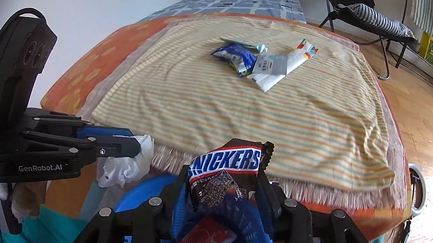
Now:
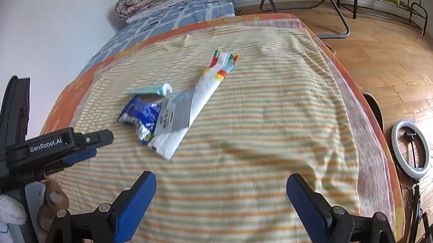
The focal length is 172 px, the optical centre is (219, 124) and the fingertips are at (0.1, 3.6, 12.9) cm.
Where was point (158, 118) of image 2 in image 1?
[256, 64]
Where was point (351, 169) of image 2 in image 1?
[384, 141]
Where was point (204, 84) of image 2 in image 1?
[295, 56]
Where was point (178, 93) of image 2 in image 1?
[273, 55]
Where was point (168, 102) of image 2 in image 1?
[265, 57]
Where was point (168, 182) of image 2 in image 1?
[263, 105]
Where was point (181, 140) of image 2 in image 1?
[276, 83]
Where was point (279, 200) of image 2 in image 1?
[343, 142]
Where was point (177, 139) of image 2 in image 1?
[274, 81]
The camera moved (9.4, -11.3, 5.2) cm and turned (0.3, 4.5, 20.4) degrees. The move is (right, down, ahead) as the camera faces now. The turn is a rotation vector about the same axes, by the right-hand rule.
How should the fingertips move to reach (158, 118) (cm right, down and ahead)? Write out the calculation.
Same point in image 1: (256, 64)
Lens distortion: small
With the camera's turn undone = (256, 64) rotated by (-0.3, -4.5, -20.4) degrees = (220, 59)
Disparity in x = 220 − 158 = 62 px
Pixels from centre = 220 − 219 = 1 px
Depth = (focal length × move right − pixels from centre × move ahead) / disparity = (172 × 9.4 − 1 × 5.2) / 62 = (1616.8 − 5.2) / 62 = 1611.6 / 62 = 26.0 cm
Right of the camera ≈ -9.7 cm
Down from the camera ≈ -1.0 cm
Offset = (right, down, depth) − fingertips = (-9.7, -1.0, 26.0) − (0.1, 3.6, 12.9) = (-9.8, -4.6, 13.1) cm
If I closed now, would that point be between the fingertips? no
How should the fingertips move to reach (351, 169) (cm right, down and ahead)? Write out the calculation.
Same point in image 1: (384, 141)
Lens distortion: too large to triangulate
Depth by eye ≈ 14.7 cm
Right of the camera ≈ 14.8 cm
Down from the camera ≈ 5.0 cm
Offset = (right, down, depth) − fingertips = (14.8, 5.0, 14.7) − (0.1, 3.6, 12.9) = (14.7, 1.4, 1.8) cm
If I closed now, would that point be between the fingertips? no
